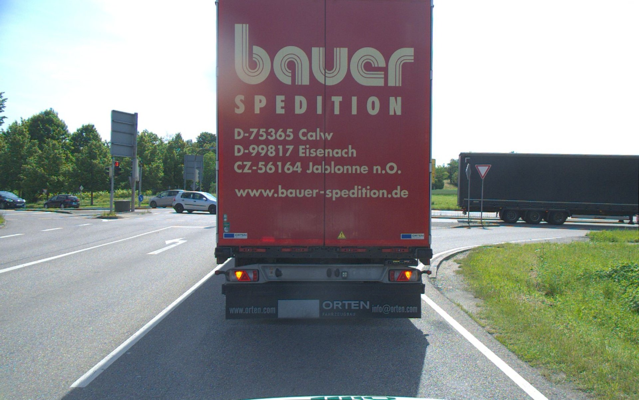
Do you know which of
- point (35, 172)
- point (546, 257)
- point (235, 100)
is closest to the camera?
point (235, 100)

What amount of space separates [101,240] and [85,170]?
59.6 meters

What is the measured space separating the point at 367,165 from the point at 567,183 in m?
28.4

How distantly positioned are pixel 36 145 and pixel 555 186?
234ft

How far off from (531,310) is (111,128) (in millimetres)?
32035

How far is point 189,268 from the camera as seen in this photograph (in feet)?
36.5

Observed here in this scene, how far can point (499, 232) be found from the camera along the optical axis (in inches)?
980

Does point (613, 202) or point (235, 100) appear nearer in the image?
point (235, 100)

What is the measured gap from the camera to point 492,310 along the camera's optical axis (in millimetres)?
7590

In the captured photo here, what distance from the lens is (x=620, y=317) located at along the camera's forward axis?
25.3 feet

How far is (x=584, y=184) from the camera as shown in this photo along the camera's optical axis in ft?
102

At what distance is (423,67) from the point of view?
626 centimetres

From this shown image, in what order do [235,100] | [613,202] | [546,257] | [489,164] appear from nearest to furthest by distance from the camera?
[235,100], [546,257], [489,164], [613,202]

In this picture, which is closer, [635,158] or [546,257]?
[546,257]

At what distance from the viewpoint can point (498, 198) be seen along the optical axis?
3210 cm

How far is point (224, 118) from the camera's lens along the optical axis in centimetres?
621

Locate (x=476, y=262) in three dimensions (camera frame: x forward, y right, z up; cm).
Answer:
(1299, 366, -152)

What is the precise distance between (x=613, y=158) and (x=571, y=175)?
244 centimetres

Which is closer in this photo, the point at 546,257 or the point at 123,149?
the point at 546,257

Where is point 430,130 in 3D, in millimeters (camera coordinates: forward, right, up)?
(6310, 1246, 744)

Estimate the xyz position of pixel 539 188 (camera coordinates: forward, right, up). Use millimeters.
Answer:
(31694, 12693, 448)

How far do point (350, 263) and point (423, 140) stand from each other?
9.37 feet

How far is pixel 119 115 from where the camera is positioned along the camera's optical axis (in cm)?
3486
